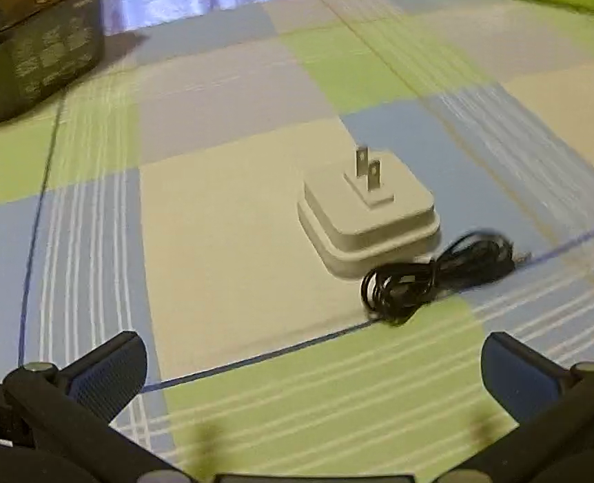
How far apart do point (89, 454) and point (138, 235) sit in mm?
224

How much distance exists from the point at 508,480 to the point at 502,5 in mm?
593

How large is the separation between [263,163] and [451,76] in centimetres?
18.6

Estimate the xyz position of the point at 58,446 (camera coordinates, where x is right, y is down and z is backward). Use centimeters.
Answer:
(-3.9, 3.4, -7.4)

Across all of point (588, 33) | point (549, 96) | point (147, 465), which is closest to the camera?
point (147, 465)

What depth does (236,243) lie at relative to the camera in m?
0.273

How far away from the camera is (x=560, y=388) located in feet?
0.321

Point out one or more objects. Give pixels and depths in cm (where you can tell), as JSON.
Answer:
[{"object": "tablecloth", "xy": [231, 213], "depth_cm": 29.1}, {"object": "coiled black cable", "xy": [431, 279]}, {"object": "white plug charger", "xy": [369, 220], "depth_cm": 23.9}]

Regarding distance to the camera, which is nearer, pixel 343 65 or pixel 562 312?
pixel 562 312

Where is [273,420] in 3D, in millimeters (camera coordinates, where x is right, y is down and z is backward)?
(-10, 72, -199)

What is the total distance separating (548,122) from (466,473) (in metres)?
0.340

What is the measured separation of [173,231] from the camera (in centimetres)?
28.4

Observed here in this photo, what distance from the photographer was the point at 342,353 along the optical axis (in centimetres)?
22.1

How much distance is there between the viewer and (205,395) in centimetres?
20.9

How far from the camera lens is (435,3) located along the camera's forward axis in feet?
1.734

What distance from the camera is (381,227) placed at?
23.8 centimetres

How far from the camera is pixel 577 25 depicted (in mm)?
476

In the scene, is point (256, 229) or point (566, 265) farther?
point (256, 229)
